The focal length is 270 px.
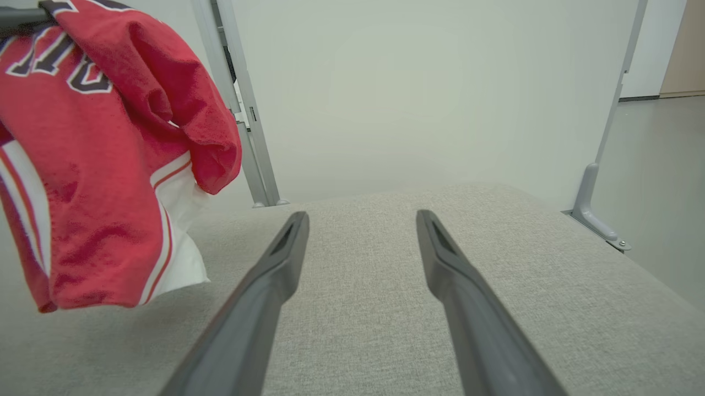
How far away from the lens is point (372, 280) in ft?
0.941

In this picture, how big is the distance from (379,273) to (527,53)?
0.701 m

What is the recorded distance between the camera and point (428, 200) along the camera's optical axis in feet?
1.442

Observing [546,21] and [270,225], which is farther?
[546,21]

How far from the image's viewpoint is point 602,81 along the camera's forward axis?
701 mm

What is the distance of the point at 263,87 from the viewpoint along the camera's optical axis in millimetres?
652

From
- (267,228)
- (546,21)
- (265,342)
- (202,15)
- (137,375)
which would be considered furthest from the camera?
(546,21)

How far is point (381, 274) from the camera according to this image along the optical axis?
0.293 m

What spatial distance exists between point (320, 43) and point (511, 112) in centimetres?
52.7

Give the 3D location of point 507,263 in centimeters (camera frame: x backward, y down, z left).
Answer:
(-29.5, 7.2, -17.0)

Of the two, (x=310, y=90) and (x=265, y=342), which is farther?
(x=310, y=90)

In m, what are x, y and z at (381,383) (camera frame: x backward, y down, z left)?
(-0.199, 0.137, -0.022)

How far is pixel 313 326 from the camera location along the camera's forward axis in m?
0.244

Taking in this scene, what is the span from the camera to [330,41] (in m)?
0.619

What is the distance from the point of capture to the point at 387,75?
0.660 metres

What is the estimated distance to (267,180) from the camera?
76.0cm

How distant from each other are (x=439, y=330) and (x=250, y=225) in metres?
0.302

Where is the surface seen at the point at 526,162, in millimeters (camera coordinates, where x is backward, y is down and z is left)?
(-795, -105, -515)

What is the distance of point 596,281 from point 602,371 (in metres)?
0.106

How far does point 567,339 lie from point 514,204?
238 mm

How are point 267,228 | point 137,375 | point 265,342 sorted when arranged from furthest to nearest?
1. point 267,228
2. point 137,375
3. point 265,342

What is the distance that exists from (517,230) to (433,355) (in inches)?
8.58
